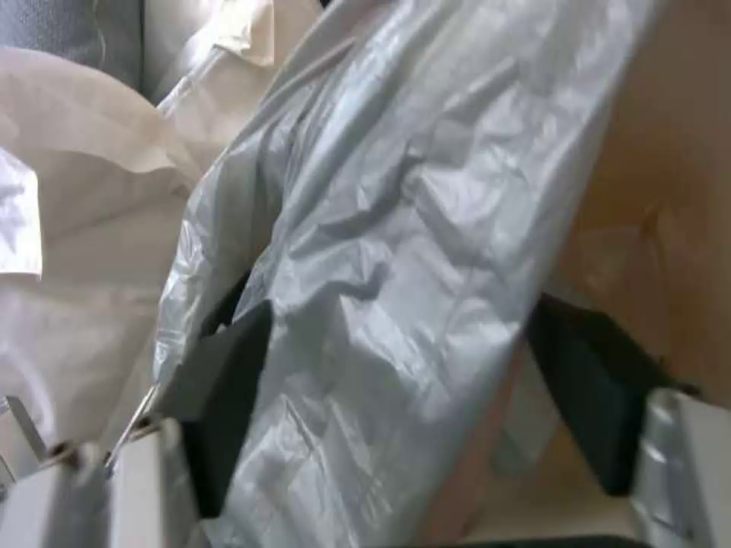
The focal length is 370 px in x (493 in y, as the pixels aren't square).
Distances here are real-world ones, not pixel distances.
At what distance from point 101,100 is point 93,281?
133 mm

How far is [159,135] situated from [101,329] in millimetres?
159

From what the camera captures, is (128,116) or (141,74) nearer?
(128,116)

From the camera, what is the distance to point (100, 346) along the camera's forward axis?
1.204 feet

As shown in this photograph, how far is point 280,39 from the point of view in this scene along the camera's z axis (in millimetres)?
583

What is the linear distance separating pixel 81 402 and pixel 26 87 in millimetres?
214

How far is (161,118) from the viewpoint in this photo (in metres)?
0.386

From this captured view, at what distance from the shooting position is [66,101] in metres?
0.310

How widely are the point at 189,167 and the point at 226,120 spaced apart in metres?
0.152

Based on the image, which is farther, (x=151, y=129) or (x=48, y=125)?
(x=151, y=129)

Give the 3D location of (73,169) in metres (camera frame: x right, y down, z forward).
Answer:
(-0.244, -0.066, 0.305)

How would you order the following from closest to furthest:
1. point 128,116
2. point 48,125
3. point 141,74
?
point 48,125, point 128,116, point 141,74

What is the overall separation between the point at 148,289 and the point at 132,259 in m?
0.030

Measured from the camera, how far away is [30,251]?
0.285m

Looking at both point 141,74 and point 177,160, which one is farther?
point 141,74

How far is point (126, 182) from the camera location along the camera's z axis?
1.137 feet

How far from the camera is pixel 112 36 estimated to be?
0.526 metres

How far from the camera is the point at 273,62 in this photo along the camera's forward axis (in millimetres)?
563

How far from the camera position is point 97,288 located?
0.370 meters

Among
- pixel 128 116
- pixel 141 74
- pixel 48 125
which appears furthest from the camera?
pixel 141 74

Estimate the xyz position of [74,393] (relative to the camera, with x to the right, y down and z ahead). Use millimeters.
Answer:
(-279, 86, 351)

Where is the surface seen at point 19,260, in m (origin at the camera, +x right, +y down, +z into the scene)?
(-0.284, -0.008, 0.300)
